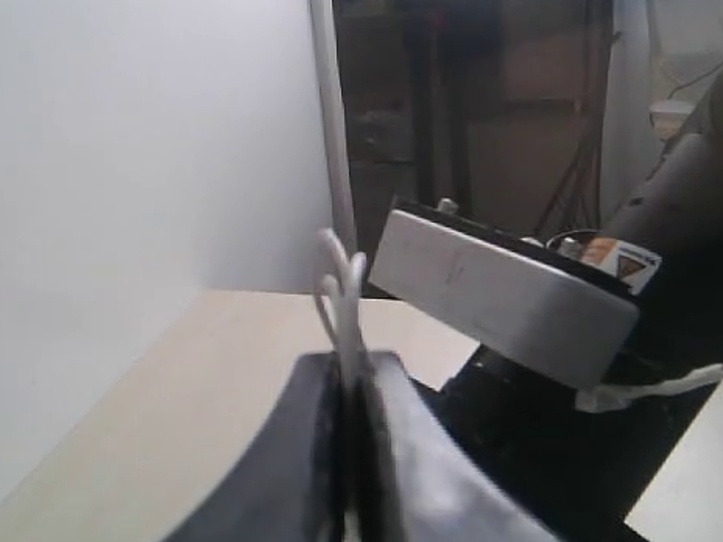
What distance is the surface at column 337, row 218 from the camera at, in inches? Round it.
That's 62 in.
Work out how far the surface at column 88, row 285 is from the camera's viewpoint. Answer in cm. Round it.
Looks like 82 cm.
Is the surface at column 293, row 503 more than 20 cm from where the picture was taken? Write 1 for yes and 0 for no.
0
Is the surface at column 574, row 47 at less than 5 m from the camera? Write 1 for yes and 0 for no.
1
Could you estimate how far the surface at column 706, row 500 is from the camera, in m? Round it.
0.66 m.
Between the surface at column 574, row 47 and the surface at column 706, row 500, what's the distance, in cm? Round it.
That's roughly 184 cm.
